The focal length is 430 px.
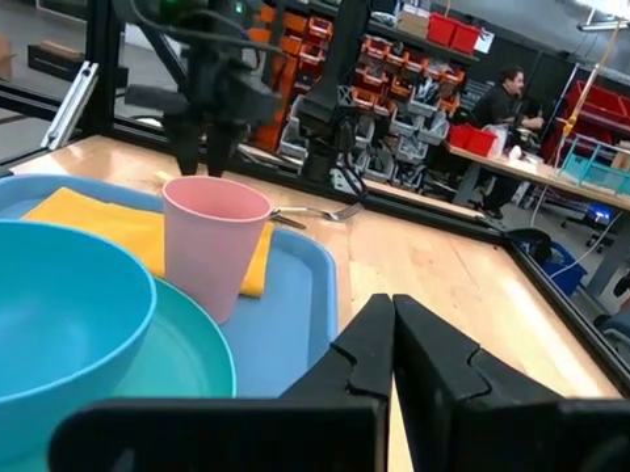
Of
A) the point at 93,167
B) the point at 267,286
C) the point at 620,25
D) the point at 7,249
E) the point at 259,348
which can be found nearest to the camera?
the point at 7,249

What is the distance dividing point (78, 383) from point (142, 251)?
25.5 cm

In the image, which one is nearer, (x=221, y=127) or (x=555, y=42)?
(x=221, y=127)

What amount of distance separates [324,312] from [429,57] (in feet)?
6.42

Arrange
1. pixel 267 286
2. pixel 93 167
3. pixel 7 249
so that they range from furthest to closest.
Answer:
pixel 93 167 → pixel 267 286 → pixel 7 249

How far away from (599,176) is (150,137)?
2516mm

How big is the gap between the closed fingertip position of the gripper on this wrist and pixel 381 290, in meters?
0.40

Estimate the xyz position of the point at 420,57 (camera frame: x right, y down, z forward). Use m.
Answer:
(0.516, -0.870, 2.023)

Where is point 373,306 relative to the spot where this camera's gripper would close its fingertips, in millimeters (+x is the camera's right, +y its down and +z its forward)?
(-6, -3, -14)

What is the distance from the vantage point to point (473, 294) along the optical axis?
0.56 m

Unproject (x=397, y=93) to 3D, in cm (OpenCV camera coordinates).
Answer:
(41.1, -70.8, 208.2)

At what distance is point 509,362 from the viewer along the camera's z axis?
0.44m

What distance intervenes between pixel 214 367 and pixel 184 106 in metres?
0.29

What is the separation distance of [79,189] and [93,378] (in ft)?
1.18

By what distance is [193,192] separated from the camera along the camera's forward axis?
13.64 inches

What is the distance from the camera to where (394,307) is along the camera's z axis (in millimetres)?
92

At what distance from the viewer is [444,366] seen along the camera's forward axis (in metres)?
0.06

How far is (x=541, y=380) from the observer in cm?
41.8

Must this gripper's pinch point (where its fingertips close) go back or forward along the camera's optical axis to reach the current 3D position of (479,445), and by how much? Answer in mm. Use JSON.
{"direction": "back", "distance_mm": 60}

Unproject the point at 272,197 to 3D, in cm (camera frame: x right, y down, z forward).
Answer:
(-6.5, -6.0, 66.6)

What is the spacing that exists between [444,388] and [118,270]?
24.0cm

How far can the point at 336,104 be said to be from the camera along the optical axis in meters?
0.66

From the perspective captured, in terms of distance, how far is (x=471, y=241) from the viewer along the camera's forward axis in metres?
0.74

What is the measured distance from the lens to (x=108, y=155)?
0.63 metres

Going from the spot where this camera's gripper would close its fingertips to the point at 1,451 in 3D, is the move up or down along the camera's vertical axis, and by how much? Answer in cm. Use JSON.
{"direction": "down", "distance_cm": 6.5}

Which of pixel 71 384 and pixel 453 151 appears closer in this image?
pixel 71 384

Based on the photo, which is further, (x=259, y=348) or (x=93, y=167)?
(x=93, y=167)
